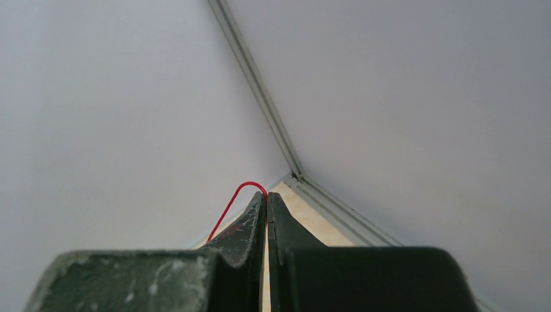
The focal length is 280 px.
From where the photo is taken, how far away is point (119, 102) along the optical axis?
2.054ft

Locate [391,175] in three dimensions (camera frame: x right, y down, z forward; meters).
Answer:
(0.197, 0.030, 0.477)

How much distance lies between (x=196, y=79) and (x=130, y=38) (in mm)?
161

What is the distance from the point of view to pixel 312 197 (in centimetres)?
78.8

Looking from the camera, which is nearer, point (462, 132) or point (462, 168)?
point (462, 132)

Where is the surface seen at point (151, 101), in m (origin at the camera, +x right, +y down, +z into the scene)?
(-0.291, -0.132, 0.657)

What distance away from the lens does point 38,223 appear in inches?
24.92

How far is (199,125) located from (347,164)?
0.387 metres

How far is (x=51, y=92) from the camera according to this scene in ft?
1.848

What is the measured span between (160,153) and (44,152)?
23.3 cm

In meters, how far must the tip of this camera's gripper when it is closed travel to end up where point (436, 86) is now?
0.248

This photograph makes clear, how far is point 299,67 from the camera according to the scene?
51.8cm

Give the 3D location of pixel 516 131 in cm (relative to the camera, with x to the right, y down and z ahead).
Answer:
(22.1, -2.4, 25.5)

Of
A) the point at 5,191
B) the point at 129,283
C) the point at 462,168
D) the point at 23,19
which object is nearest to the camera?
the point at 129,283

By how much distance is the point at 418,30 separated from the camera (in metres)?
0.278

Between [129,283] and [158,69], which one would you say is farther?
[158,69]

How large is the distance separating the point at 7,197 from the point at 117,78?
0.342 metres

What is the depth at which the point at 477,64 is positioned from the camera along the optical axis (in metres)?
0.249

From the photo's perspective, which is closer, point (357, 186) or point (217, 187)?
point (357, 186)

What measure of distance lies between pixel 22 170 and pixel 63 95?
0.602 feet

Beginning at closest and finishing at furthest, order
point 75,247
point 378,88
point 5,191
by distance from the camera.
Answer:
point 378,88, point 5,191, point 75,247

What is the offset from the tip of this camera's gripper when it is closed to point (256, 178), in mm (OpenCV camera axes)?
(-56, 43, 724)

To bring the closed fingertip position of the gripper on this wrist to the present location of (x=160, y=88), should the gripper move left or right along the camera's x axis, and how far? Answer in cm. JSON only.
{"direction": "left", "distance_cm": 26.7}

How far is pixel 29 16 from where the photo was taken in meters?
0.511

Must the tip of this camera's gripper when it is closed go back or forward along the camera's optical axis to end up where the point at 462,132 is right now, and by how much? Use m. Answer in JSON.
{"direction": "forward", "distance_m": 0.155}

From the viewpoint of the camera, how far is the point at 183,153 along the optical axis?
73.7cm

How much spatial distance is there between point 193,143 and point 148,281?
739mm
